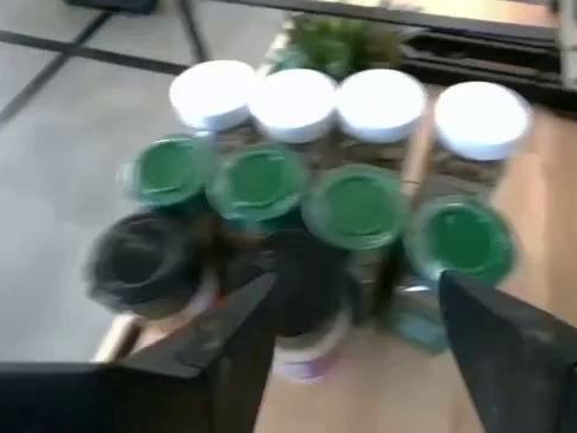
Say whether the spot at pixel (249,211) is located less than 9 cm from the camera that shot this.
No.
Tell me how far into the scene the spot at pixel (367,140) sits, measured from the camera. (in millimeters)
200 mm.
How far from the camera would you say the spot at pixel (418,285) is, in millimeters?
160 mm.
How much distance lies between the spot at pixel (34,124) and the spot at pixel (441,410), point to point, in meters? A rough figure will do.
1.90 m.
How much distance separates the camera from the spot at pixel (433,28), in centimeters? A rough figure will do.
43 cm.
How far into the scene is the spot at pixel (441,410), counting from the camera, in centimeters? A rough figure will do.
21 cm.
